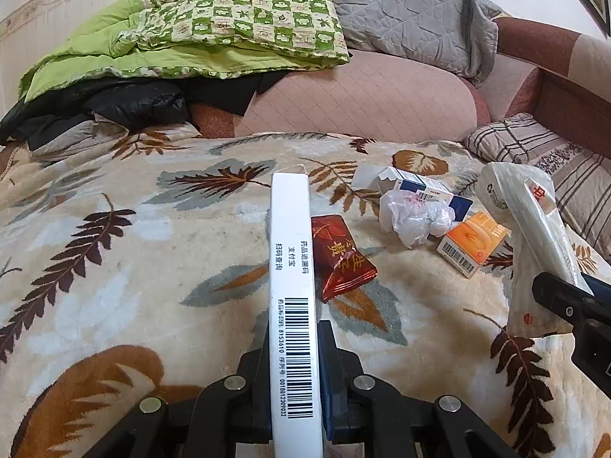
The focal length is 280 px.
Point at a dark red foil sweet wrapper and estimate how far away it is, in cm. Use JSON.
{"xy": [345, 259], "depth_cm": 19.4}
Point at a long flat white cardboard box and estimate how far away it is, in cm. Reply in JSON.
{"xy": [293, 299], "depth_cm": 8.3}
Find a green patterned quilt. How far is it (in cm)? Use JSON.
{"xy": [229, 24], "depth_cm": 35.7}
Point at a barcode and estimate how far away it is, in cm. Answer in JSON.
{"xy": [459, 255], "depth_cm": 23.0}
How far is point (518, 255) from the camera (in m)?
0.14
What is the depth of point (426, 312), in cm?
19.3
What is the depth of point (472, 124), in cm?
57.5
